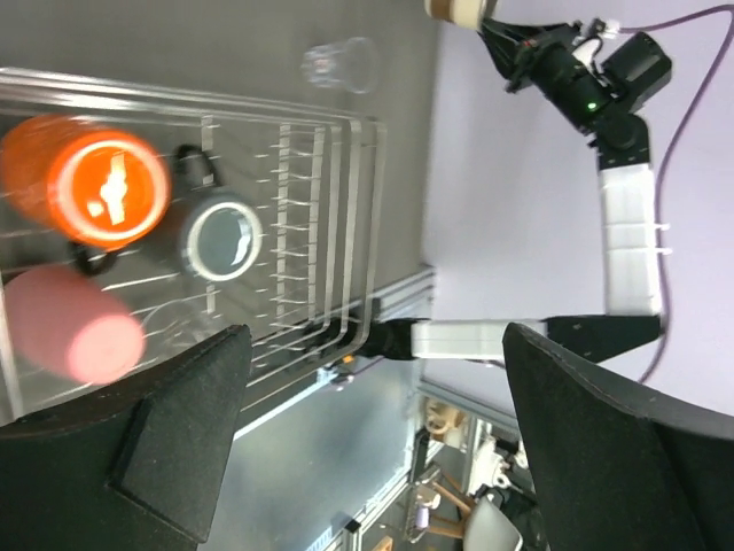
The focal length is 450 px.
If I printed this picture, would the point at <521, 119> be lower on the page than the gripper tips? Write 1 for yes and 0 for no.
0

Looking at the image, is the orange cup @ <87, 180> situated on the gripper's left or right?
left

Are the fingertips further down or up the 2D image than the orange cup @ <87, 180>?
down

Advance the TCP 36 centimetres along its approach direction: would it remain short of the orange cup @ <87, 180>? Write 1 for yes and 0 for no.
0

